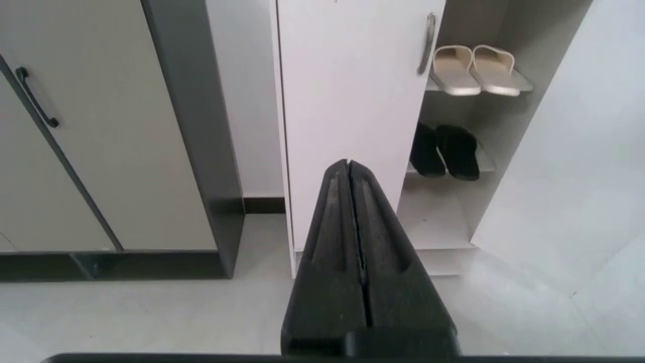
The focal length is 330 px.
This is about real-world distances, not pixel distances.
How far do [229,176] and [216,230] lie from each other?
0.175 metres

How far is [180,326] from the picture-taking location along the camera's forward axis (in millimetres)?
861

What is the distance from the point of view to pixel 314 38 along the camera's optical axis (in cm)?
48.9

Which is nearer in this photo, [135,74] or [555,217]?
[135,74]

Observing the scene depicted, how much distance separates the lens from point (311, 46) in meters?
0.495

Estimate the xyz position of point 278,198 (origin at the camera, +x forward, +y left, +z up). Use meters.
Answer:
(1.107, 0.132, -0.038)

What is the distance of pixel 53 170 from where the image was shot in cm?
66.3

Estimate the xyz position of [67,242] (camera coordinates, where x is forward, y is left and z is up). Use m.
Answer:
(0.821, 0.618, -0.137)

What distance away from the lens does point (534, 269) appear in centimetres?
77.9

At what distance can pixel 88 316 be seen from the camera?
0.879 m

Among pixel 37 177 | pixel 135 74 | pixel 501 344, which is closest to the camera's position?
pixel 135 74

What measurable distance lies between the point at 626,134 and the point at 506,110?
222 millimetres

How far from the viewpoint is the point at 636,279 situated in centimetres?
95.7

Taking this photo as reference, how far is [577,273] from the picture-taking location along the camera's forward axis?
2.326ft

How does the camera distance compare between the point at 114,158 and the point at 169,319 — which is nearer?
the point at 114,158

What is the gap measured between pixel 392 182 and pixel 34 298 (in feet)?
3.291

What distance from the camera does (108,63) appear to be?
0.510 metres

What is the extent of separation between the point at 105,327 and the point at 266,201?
1.810 feet

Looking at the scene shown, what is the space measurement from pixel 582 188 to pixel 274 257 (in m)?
0.766

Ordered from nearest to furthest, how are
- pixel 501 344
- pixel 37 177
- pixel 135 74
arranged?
pixel 135 74 < pixel 37 177 < pixel 501 344

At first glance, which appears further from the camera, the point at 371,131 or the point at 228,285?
the point at 228,285

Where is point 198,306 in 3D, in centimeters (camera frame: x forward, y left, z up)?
(89.8, 32.4, -32.2)

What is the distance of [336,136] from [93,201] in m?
0.544
